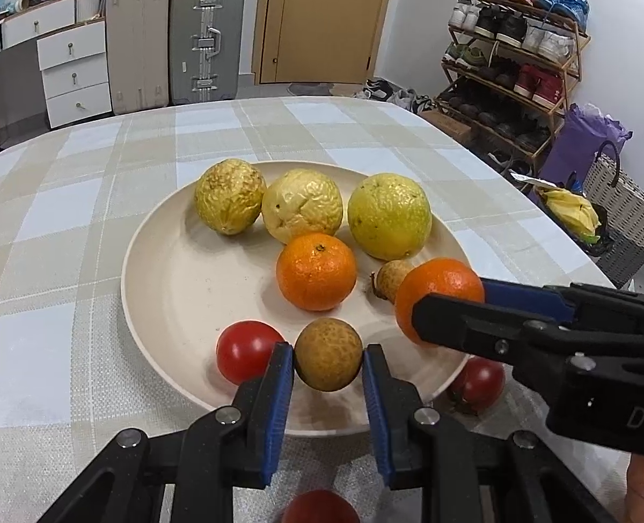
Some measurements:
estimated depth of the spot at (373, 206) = 23 centimeters
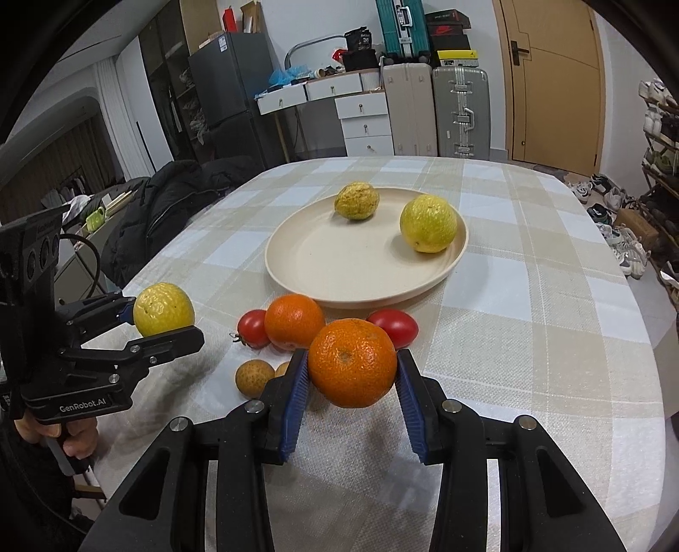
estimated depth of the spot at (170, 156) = 255 centimeters
